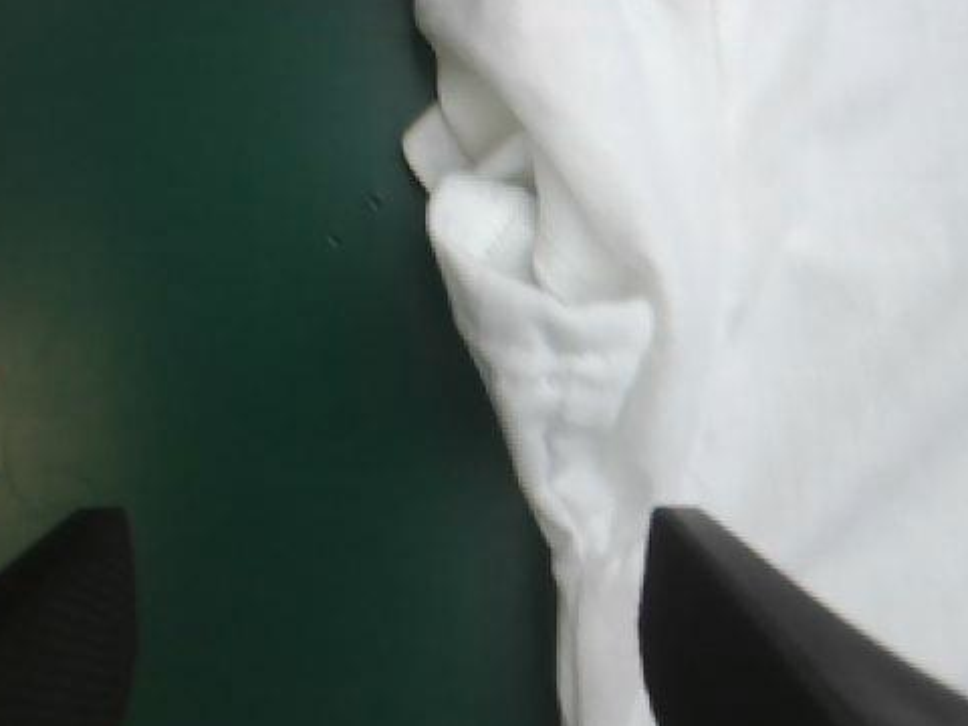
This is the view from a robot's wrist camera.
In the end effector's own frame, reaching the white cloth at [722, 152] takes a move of 7.9 cm to the right, 2.5 cm up and 13.2 cm forward.
